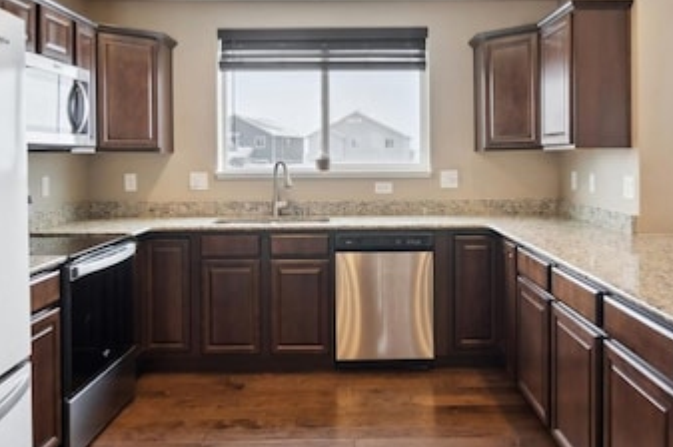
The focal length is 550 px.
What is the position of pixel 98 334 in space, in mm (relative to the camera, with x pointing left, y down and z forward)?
(1146, 520, 2887)

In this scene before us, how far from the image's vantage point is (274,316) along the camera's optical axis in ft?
11.6

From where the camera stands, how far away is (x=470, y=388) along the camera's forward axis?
325 centimetres

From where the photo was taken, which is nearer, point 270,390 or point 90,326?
point 90,326

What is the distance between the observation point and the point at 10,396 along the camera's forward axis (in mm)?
1777

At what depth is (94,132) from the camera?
3410 millimetres

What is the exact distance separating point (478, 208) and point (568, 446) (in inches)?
76.9

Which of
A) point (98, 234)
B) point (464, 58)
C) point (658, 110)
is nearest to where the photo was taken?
point (658, 110)

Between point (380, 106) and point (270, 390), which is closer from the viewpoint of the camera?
point (270, 390)

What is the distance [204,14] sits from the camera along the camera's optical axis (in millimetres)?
3903

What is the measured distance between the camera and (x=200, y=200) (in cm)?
409

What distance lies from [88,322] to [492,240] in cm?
225

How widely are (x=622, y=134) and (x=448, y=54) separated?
149 cm

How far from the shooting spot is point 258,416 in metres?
3.03

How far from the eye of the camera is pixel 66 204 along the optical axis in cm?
380

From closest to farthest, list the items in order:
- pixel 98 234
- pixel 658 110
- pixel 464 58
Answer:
1. pixel 658 110
2. pixel 98 234
3. pixel 464 58

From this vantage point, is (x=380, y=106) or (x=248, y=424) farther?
(x=380, y=106)

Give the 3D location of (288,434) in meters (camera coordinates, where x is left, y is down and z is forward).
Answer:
(0.21, 0.99, 2.82)

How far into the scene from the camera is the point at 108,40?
3461 mm

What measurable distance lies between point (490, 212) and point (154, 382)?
2449 millimetres

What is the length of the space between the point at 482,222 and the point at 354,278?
0.89m

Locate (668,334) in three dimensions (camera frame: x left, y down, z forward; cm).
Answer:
(-91, 30, 149)

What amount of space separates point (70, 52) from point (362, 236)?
1978 mm
